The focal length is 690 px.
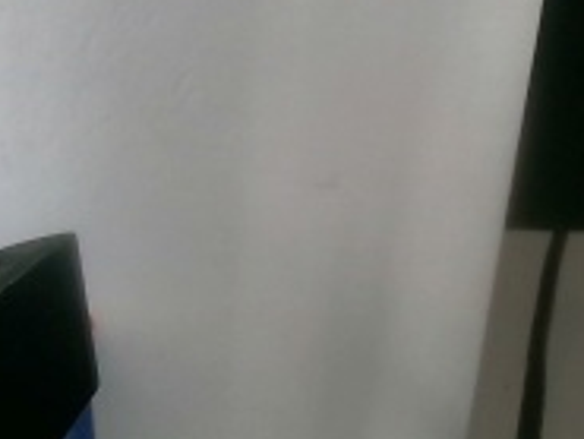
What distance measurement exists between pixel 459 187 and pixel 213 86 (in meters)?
0.09

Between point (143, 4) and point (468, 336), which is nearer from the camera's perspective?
point (143, 4)

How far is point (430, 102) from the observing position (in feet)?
0.70

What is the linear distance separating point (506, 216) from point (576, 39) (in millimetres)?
148

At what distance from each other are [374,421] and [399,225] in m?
0.08

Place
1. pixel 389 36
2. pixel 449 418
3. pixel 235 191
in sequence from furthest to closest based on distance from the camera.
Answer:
pixel 449 418, pixel 235 191, pixel 389 36

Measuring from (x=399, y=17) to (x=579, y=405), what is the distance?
93.1cm

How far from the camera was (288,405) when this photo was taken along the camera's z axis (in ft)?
0.85

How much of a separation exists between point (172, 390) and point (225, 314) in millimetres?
39

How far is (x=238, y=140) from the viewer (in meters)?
0.22

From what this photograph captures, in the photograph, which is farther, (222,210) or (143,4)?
(222,210)

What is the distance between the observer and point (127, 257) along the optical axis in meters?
0.24

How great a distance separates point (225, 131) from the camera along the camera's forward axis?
0.732 feet

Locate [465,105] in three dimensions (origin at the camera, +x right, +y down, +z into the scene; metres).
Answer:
(0.055, -0.036, 0.213)

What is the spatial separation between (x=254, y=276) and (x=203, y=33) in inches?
3.25

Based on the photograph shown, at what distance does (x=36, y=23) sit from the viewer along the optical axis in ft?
0.71

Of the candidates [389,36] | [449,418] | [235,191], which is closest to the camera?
[389,36]

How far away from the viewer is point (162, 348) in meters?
0.25

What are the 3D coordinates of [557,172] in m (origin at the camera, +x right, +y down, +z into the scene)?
(0.138, -0.025, 0.346)

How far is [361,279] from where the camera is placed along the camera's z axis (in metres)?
0.24

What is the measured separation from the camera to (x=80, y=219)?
23.9 cm

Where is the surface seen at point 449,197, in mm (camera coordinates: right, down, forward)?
(53, -7, 224)

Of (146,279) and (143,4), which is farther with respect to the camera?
(146,279)
